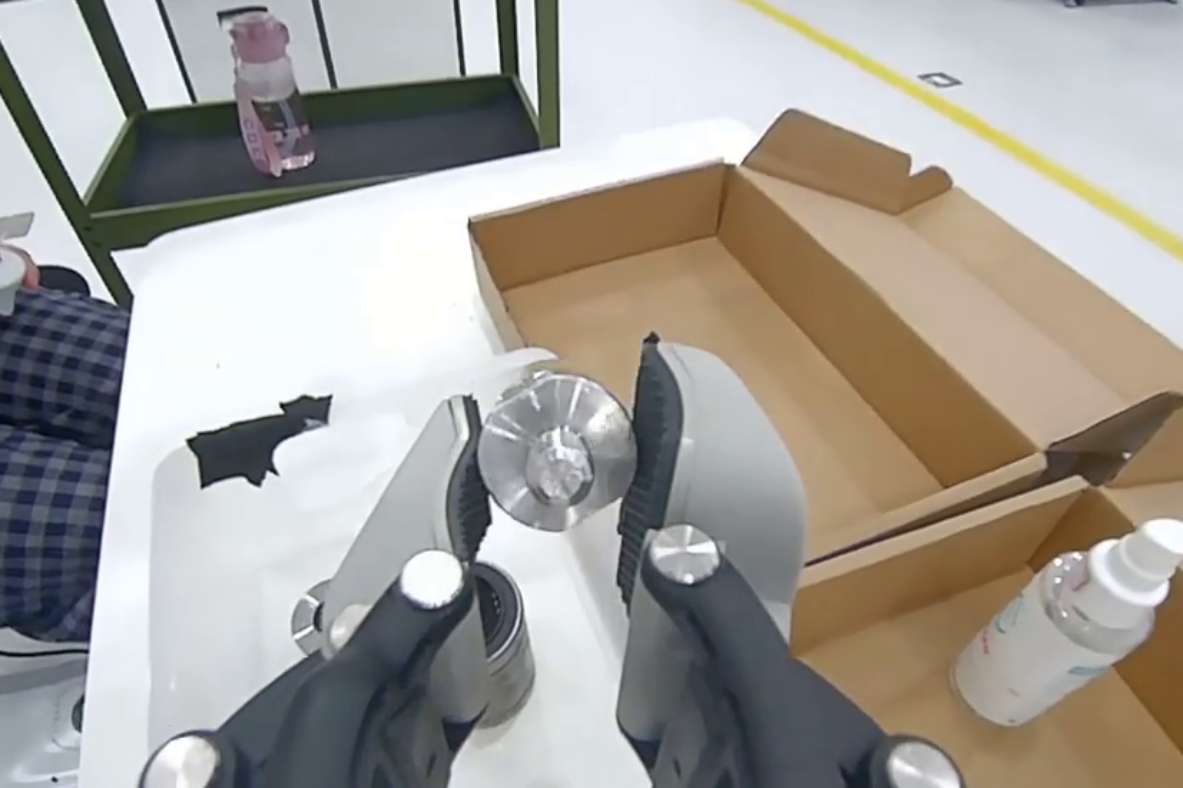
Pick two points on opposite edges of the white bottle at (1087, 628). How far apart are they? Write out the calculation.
Actual span ≈ 4.1 cm
Endpoints: (1044, 568), (1112, 664)
Span in the image = sqrt((1112 - 1044)^2 + (664 - 568)^2) = 118 px
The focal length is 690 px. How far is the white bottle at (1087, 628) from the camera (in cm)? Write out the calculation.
Depth = focal length * actual span / span in the image = 690 * 4.1 / 118 = 24.0 cm
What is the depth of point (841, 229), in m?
0.49
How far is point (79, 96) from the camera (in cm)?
229.5
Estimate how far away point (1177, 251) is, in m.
1.64
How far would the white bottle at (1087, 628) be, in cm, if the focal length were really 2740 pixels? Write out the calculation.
Depth = focal length * actual span / span in the image = 2740 * 4.1 / 118 = 95.2 cm
